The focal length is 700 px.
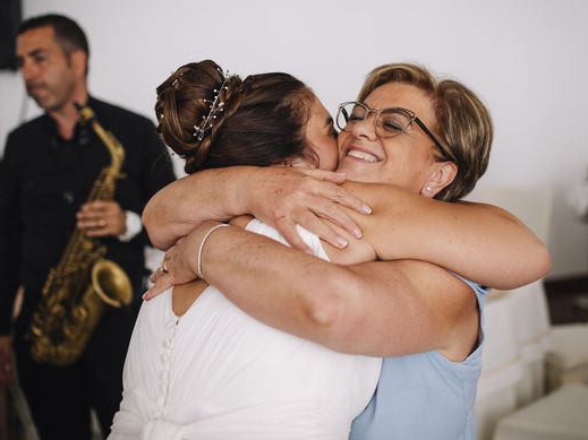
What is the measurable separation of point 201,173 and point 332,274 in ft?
1.31

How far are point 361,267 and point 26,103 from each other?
13.4 feet

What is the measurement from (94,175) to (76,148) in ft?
0.47

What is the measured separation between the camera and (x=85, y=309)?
8.93 feet

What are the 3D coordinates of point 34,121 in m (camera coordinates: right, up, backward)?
(-1.04, 0.40, -2.81)

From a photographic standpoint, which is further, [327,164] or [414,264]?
[327,164]

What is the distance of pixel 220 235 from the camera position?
3.94 ft

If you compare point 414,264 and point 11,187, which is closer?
point 414,264

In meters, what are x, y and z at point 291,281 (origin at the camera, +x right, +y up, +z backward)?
(0.00, -0.09, -1.06)

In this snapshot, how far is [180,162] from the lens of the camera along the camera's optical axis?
490 centimetres

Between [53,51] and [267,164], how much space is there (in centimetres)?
182

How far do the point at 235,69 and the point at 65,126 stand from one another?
7.01ft

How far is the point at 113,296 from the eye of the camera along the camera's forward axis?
2.65 metres

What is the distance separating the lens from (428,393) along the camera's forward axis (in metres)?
1.25

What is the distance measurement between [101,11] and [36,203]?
2507 mm

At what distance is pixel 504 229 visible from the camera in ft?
4.02

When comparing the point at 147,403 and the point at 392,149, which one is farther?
the point at 392,149

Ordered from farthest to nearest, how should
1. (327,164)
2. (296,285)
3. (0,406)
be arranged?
1. (0,406)
2. (327,164)
3. (296,285)

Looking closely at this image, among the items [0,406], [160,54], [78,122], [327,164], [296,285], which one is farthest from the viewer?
[160,54]

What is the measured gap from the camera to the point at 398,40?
564cm

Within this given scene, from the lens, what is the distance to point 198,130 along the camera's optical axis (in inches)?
51.5

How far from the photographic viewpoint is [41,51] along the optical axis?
9.21 ft

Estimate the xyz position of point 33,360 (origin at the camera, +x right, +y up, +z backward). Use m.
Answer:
(-0.99, -0.54, -2.67)
